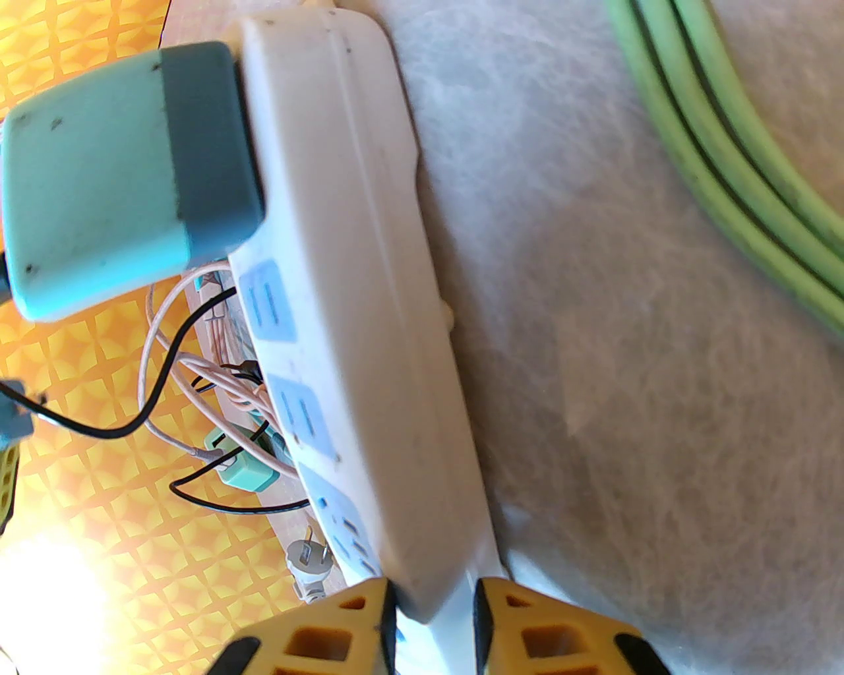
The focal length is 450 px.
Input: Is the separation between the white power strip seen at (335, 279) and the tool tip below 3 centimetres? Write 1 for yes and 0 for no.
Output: 0
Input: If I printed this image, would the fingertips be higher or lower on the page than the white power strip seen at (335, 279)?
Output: Lower.
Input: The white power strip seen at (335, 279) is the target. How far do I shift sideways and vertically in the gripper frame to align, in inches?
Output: Left 0.6 inches / up 2.6 inches.
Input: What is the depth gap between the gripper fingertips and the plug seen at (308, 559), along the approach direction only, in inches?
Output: 4.4 inches.
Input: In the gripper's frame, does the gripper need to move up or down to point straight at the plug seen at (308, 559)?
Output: Down.
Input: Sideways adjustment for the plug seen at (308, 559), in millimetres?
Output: Left 76 millimetres.
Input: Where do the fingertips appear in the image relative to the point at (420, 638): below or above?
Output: Above.
